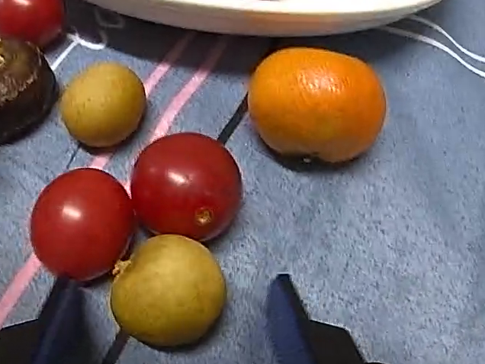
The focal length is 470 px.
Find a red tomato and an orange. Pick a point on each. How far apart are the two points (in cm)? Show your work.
Red tomato: pixel (187, 179), depth ≈ 11.8 cm
Orange: pixel (318, 104), depth ≈ 12.6 cm
Offset across the image ≈ 4.2 cm
Depth offset = 12.6 - 11.8 = 0.8 cm
Distance = √(offset across the image² + depth offset²) = √(4.2² + 0.8²) = 4.3 cm
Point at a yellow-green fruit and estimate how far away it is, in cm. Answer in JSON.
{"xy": [170, 293], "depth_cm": 10.4}
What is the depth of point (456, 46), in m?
0.18
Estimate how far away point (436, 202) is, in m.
0.14
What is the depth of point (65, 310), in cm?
10.4
